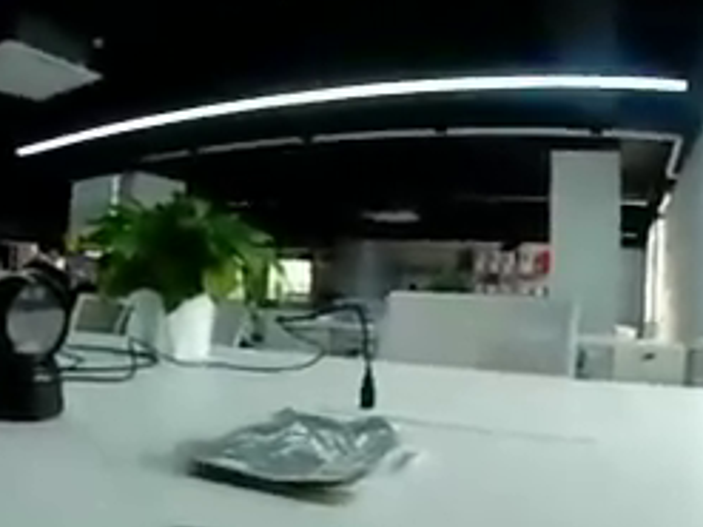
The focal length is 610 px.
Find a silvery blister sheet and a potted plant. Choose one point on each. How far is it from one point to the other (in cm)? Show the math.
Silvery blister sheet: at (297, 448), depth: about 42.0 cm
Potted plant: at (177, 249), depth: about 101.0 cm
Offset in the image plane: about 36.9 cm
Depth offset = 101.0 - 42.0 = 59.0 cm
Distance = sqrt(offset in the image plane^2 + depth offset^2) = sqrt(36.9^2 + 59.0^2) = 69.6 cm
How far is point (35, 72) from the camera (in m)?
3.509
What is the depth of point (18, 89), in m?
3.770
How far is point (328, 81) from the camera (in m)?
4.140
